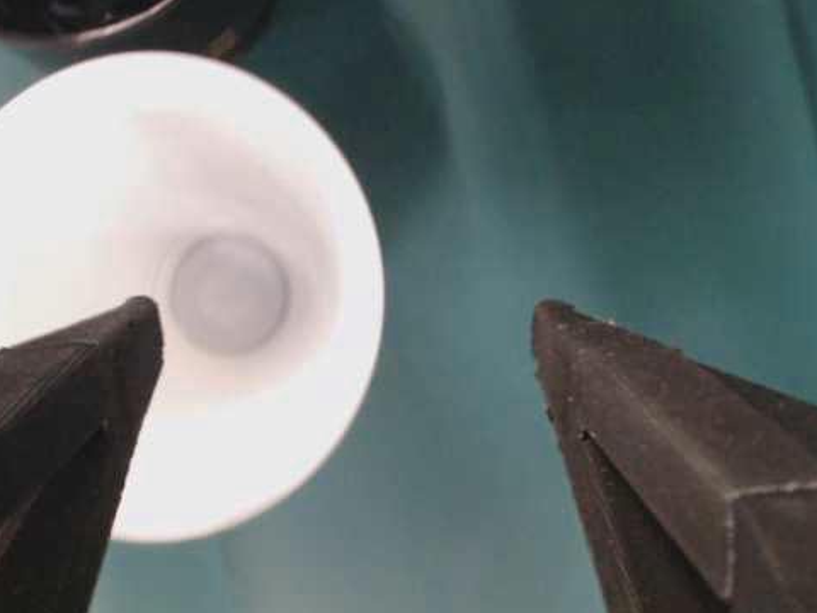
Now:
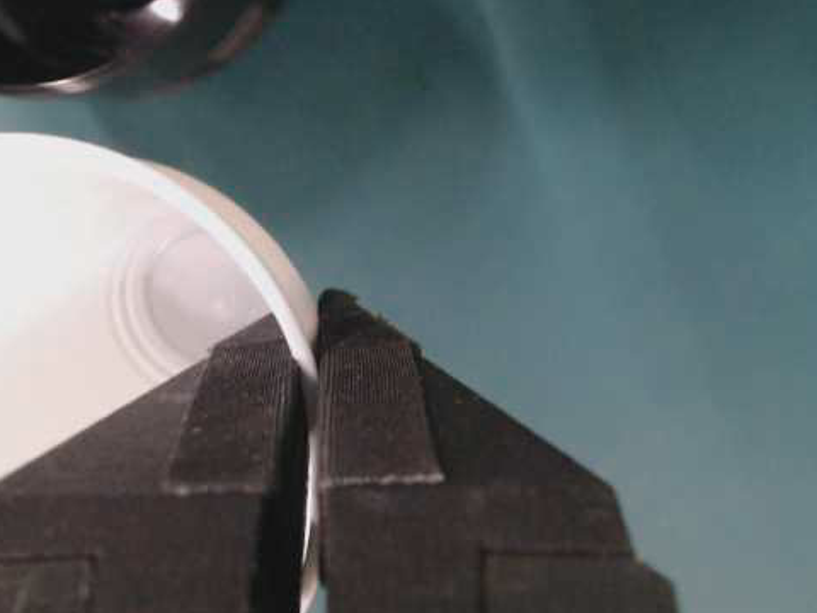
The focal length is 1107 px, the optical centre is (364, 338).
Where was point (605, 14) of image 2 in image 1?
[554, 119]
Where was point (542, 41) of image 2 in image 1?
[494, 131]
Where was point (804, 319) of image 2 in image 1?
hidden
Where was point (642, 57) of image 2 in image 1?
[581, 163]
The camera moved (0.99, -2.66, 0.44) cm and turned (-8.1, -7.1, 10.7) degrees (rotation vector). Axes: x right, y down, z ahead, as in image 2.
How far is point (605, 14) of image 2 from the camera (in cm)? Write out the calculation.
In image 1: (554, 119)
Lens distortion: small
Without the rotation = (554, 119) rotated by (8.1, 7.1, -10.7) degrees = (647, -105)
Disparity in y = -105 - 14 = -119 px
Pixels from centre = -105 - 338 = -443 px
Depth = (focal length * move down - pixels from centre * move ahead) / disparity = (1107 * (-2.66) - (-443) * 0.44) / (-119) = (-2944.62 - (-194.92)) / (-119) = -2749.7 / (-119) = 23.1 cm
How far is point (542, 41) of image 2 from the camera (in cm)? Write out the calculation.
In image 1: (494, 131)
Lens distortion: small
Without the rotation = (494, 131) rotated by (8.1, 7.1, -10.7) degrees = (584, -78)
Disparity in y = -78 - 41 = -119 px
Pixels from centre = -78 - 338 = -416 px
Depth = (focal length * move down - pixels from centre * move ahead) / disparity = (1107 * (-2.66) - (-416) * 0.44) / (-119) = (-2944.62 - (-183.04)) / (-119) = -2761.58 / (-119) = 23.2 cm
